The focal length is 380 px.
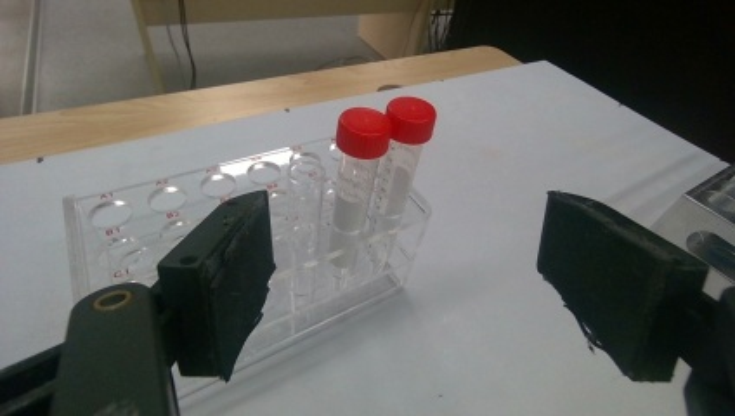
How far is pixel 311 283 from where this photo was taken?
194 mm

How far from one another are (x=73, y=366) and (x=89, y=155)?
31.2cm

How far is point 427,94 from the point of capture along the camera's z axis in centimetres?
42.9

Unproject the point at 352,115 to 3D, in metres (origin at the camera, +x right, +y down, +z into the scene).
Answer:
(-0.006, -0.036, 0.145)

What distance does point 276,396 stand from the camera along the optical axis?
0.621 feet

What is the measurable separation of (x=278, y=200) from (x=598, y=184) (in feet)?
1.006

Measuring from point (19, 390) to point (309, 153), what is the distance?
174 millimetres

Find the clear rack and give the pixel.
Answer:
[305, 243]

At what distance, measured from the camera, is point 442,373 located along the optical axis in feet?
0.684

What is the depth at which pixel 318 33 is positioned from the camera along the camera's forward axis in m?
2.237

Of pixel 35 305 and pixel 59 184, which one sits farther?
pixel 59 184

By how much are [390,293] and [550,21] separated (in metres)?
1.131

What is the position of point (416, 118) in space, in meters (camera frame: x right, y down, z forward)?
(0.020, -0.036, 0.150)

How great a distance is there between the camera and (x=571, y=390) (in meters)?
0.210

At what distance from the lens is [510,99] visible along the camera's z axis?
44.5 centimetres

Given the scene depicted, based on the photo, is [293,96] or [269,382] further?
[293,96]

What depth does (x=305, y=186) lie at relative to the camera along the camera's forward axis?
19.7 cm
